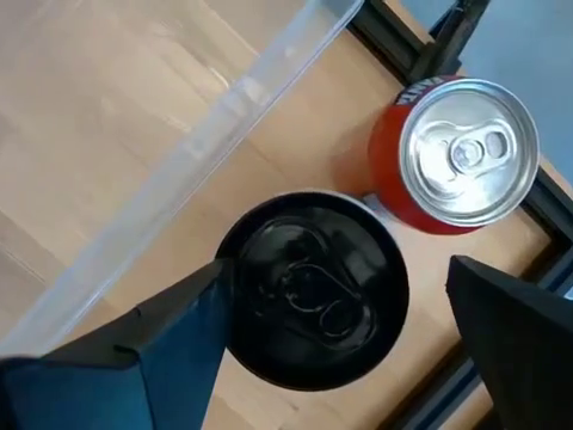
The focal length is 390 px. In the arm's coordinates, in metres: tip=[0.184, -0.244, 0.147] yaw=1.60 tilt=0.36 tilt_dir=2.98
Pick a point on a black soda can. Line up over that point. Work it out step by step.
Black soda can: at (313, 290)
Spot straight below the gripper: (338, 280)
Offset right in the picture ≈ -0.007 m
Offset up in the picture ≈ -0.004 m
Picture right, in the arm's axes = (cos(yaw), sin(yaw)) = (cos(1.60), sin(1.60)) = (-0.029, 1.000)
Picture up, in the arm's axes = (-sin(yaw), cos(yaw)) = (-1.000, -0.029)
Move = offset right * picture right + offset up * picture up = -0.007 * (-0.029, 1.000) + (-0.004) * (-1.000, -0.029) = (0.004, -0.007) m
Target = tip + move = (0.184, -0.244) + (0.004, -0.007) = (0.188, -0.251) m
Distance to move = sqrt(0.004^2 + (-0.007)^2) = 0.008 m
Lined up before the move (within 0.02 m)? 0.008 < 0.02, so yes
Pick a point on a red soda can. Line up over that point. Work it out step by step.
Red soda can: at (464, 149)
Spot straight below the gripper: (338, 280)
Offset right in the picture ≈ 0.050 m
Offset up in the picture ≈ 0.042 m
Picture right, in the arm's axes = (cos(yaw), sin(yaw)) = (cos(1.60), sin(1.60)) = (-0.029, 1.000)
Picture up, in the arm's axes = (-sin(yaw), cos(yaw)) = (-1.000, -0.029)
Move = offset right * picture right + offset up * picture up = 0.050 * (-0.029, 1.000) + 0.042 * (-1.000, -0.029) = (-0.043, 0.049) m
Target = tip + move = (0.184, -0.244) + (-0.043, 0.049) = (0.141, -0.195) m
Distance to move = sqrt((-0.043)^2 + 0.049^2) = 0.065 m
Lined up before the move (within 0.02 m)? 0.065 >= 0.02, so no
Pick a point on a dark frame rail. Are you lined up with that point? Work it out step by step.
Dark frame rail: at (566, 252)
Spot straight below the gripper: (338, 280)
Offset right in the picture ≈ 0.179 m
Offset up in the picture ≈ -0.007 m (measured parallel to the ground, though from here the point appears above the landing spot)
Picture right, in the arm's axes = (cos(yaw), sin(yaw)) = (cos(1.60), sin(1.60)) = (-0.029, 1.000)
Picture up, in the arm's axes = (-sin(yaw), cos(yaw)) = (-1.000, -0.029)
Move = offset right * picture right + offset up * picture up = 0.179 * (-0.029, 1.000) + (-0.007) * (-1.000, -0.029) = (0.002, 0.179) m
Target = tip + move = (0.184, -0.244) + (0.002, 0.179) = (0.186, -0.065) m
Distance to move = sqrt(0.002^2 + 0.179^2) = 0.179 m
Lined up (within 0.02 m)? 0.179 >= 0.02, so no
